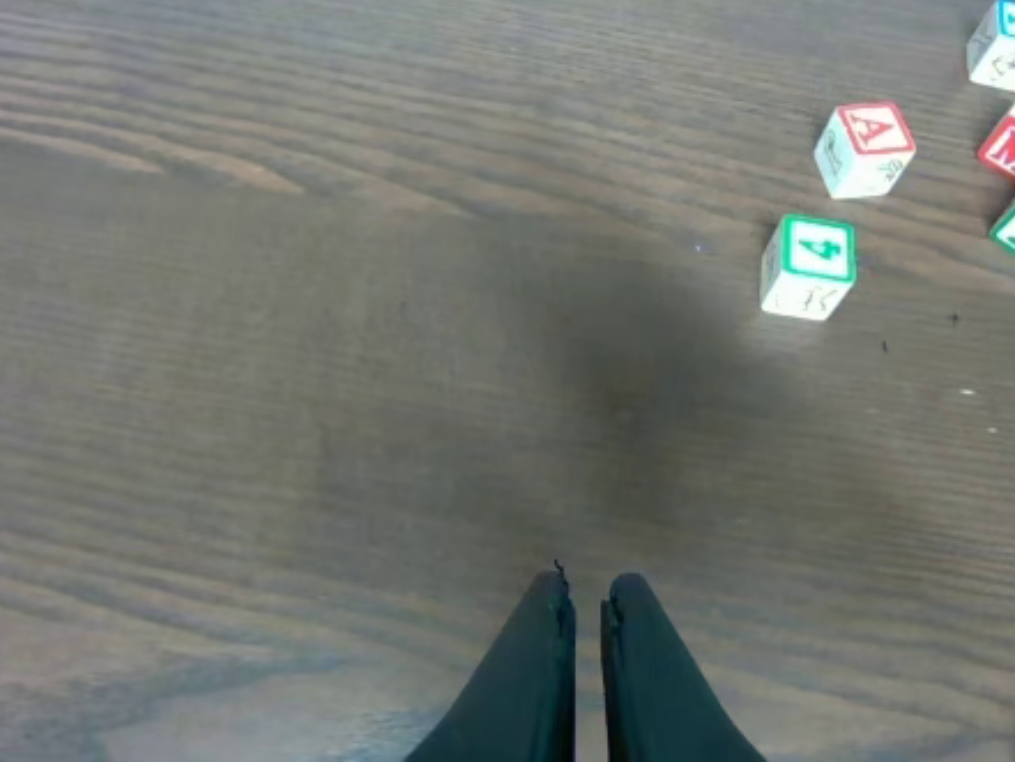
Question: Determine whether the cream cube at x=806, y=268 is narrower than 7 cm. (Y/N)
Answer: Y.

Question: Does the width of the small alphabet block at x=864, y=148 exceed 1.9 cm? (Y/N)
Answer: Y.

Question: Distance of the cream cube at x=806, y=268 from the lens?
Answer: About 29.5 cm.

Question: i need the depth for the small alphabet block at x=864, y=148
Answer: About 32.6 cm.

